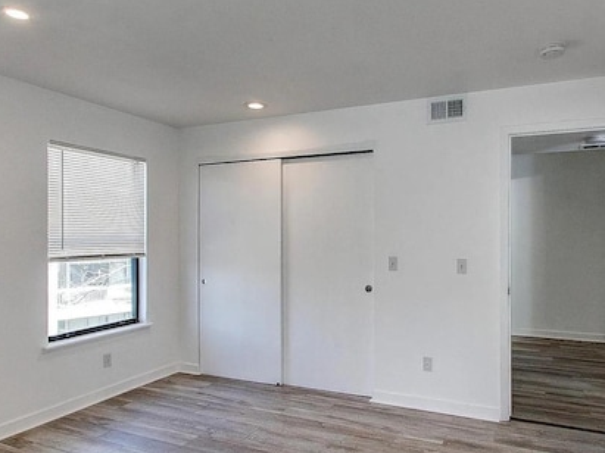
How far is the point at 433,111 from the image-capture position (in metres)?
3.44

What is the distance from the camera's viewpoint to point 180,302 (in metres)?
4.78

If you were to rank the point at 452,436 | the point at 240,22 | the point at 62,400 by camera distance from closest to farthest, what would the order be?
the point at 240,22 < the point at 452,436 < the point at 62,400

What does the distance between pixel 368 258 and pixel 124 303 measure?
2.33m

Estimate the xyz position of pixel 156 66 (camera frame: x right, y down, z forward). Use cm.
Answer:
(-91, -102, 303)

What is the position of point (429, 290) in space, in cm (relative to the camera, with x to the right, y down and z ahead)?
(102, 51, 344)

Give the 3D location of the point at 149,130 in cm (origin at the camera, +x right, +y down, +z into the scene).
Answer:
(-143, -92, 450)

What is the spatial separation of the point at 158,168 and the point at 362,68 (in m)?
2.49

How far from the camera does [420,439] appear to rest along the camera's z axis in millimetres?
2919

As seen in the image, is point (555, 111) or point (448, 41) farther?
point (555, 111)

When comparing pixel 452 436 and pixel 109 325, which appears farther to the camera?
pixel 109 325

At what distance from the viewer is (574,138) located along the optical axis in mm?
4445

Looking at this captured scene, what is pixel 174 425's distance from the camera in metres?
3.35

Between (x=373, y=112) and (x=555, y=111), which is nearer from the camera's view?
(x=555, y=111)

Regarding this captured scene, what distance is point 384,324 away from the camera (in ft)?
11.9

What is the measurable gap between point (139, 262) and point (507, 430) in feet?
11.5

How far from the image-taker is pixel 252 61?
2869 millimetres

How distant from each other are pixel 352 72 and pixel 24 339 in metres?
3.01

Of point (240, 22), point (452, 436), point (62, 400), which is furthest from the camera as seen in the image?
point (62, 400)

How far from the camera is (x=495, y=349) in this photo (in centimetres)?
316

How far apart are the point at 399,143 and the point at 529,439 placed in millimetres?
2391

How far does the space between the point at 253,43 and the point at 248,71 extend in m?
0.45

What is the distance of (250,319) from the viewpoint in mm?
4356
